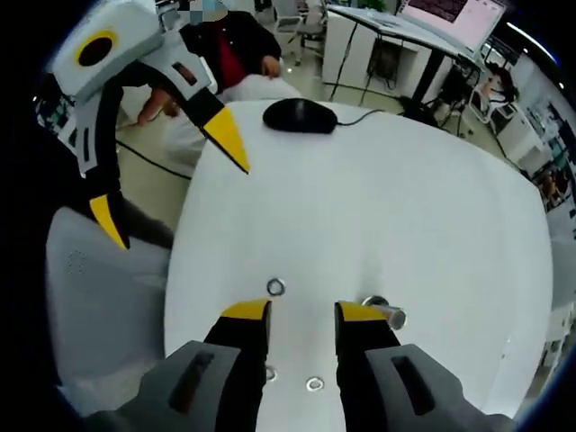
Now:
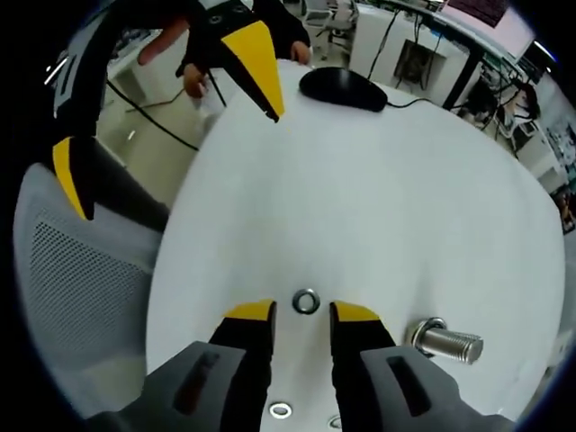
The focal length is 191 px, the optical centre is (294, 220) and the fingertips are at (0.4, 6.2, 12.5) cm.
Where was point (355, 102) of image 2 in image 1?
[311, 128]
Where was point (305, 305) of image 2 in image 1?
[275, 289]
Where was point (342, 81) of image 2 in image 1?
[298, 112]
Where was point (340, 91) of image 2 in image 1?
[297, 121]
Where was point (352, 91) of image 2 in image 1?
[307, 119]
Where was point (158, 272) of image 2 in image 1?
[172, 281]
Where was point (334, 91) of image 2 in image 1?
[292, 122]
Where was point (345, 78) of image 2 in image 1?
[300, 109]
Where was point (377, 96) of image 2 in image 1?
[329, 119]
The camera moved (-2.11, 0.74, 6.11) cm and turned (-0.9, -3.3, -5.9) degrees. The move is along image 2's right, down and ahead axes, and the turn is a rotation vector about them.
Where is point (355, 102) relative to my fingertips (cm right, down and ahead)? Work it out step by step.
In image 1: (311, 128)
Lens distortion: too large to triangulate
Depth ≈ 18.5 cm
Right of the camera ≈ 7.2 cm
Down from the camera ≈ -13.9 cm
From the fingertips = (right, down, depth) − fingertips = (7.2, -13.9, 18.5) − (0.4, 6.2, 12.5) = (6.8, -20.1, 6.0) cm
Would the fingertips close on that exact spot? no
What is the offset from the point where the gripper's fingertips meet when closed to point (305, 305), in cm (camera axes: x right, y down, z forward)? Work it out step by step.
In image 1: (275, 289)
Lens distortion: too large to triangulate
Depth ≈ 12.6 cm
Right of the camera ≈ 0.8 cm
Down from the camera ≈ 6.0 cm
From the fingertips = (right, down, depth) − fingertips = (0.8, 6.0, 12.6) − (0.4, 6.2, 12.5) = (0.4, -0.2, 0.1) cm
Would the fingertips close on that exact spot? yes
